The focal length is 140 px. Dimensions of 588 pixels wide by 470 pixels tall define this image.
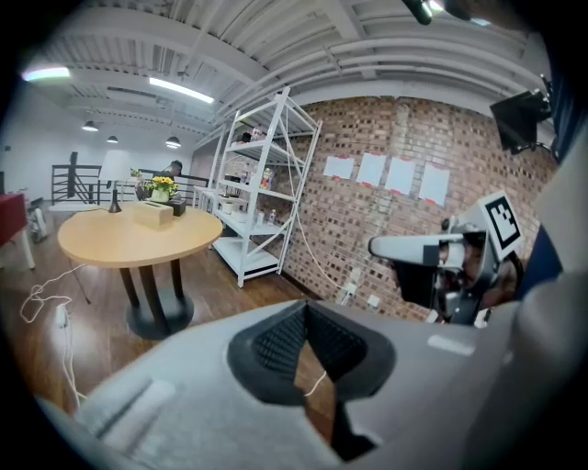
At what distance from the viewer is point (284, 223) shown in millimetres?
1620

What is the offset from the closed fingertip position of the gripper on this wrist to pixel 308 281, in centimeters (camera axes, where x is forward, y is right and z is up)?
(133.9, 8.2, -43.9)

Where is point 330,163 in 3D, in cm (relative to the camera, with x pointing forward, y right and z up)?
(124.7, 29.7, 70.7)

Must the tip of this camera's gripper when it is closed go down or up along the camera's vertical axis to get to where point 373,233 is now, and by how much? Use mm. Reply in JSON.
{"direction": "up", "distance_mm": 72}

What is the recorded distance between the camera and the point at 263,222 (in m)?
1.619

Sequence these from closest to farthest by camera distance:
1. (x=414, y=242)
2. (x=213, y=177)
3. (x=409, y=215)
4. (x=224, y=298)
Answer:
(x=414, y=242)
(x=409, y=215)
(x=224, y=298)
(x=213, y=177)

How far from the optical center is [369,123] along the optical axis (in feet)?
3.189

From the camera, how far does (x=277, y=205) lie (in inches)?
66.35

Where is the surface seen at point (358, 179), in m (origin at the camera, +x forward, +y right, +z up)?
(1.093, 0.507, 0.489)

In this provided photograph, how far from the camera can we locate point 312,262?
1409 mm

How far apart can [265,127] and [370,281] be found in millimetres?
2069

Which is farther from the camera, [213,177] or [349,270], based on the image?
[213,177]

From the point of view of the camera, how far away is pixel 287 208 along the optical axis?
1582 millimetres

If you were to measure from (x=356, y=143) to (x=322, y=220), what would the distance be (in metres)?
0.799

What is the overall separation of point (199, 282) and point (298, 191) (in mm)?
1342

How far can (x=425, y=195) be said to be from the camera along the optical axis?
78.4 cm

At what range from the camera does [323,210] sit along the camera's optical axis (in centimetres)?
131.5

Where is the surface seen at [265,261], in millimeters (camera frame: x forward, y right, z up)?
(1558, -391, -293)

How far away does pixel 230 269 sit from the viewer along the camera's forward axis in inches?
57.59

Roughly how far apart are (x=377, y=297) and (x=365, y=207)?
77.8 centimetres

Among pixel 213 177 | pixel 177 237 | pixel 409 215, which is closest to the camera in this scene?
pixel 177 237

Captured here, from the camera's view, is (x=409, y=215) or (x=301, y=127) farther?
(x=301, y=127)

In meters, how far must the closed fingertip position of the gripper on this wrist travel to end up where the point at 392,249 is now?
0.095

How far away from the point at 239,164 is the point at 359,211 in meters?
2.246

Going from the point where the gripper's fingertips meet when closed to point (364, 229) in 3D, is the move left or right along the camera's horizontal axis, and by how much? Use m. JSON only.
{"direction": "right", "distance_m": 0.529}

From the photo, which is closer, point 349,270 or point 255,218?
point 349,270

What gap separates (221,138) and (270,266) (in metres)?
2.982
